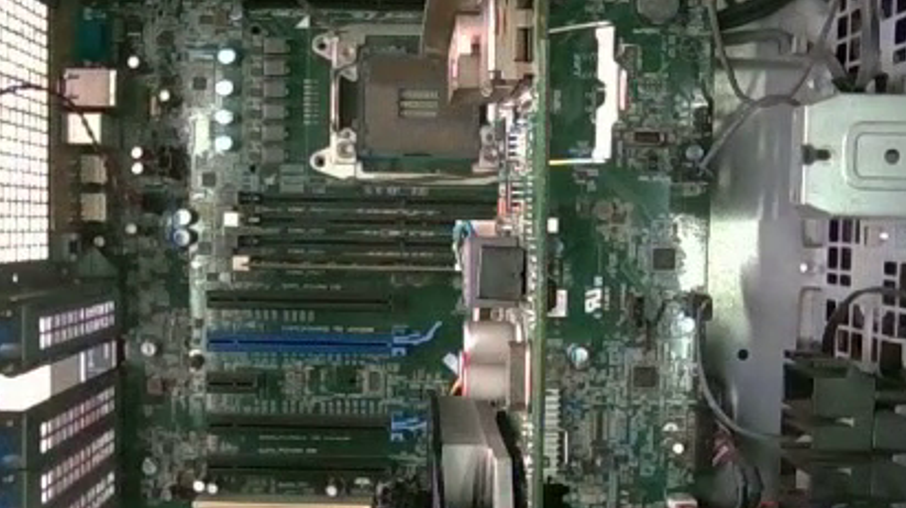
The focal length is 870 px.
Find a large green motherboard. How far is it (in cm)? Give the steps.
Pixel: (286, 260)
Opposite edges: (103, 249), (705, 240)
Size in pixels = √((705 - 103)² + (249 - 240)²) = 602 px
Real size ≈ 29.4 cm
Distance = focal length · real size / size in pixels = 870 · 29.4 / 602 = 42.5 cm
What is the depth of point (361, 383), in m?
0.425
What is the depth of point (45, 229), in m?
0.380
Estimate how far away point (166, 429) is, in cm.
42.6
